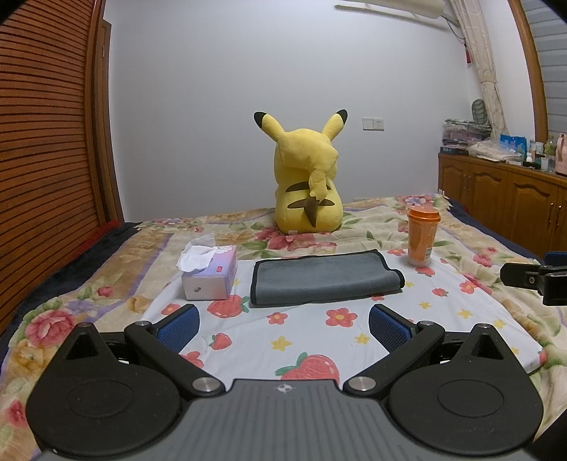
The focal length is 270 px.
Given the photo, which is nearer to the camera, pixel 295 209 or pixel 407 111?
pixel 295 209

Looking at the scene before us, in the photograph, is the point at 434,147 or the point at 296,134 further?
the point at 434,147

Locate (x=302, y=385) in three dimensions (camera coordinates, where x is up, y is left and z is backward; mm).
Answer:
(-35, -4, -60)

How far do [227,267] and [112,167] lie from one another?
1.73 metres

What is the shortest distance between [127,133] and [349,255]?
1.85 meters

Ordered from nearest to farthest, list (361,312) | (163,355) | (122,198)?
(163,355) → (361,312) → (122,198)

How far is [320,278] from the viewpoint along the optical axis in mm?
534

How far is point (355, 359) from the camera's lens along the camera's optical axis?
0.34m

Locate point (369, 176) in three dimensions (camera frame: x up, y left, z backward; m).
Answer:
(0.515, -0.619, -1.861)

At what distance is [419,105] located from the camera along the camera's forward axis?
1.65 m

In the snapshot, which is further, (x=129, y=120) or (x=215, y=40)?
(x=129, y=120)

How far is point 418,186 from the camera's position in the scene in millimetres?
1906

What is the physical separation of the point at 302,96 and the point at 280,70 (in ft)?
0.80

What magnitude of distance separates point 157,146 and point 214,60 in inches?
29.22

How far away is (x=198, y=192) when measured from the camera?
180.5cm

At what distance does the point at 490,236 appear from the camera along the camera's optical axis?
0.74 meters

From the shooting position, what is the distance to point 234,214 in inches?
44.76

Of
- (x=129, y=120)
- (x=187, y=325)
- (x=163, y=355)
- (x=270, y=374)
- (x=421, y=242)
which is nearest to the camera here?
(x=163, y=355)

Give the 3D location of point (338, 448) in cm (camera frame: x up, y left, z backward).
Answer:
(-3.9, -1.0, -3.9)

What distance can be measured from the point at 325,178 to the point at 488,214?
4.220 ft

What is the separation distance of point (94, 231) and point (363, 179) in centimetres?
173.3

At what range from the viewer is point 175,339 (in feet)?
0.36

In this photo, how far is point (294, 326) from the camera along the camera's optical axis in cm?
41.5
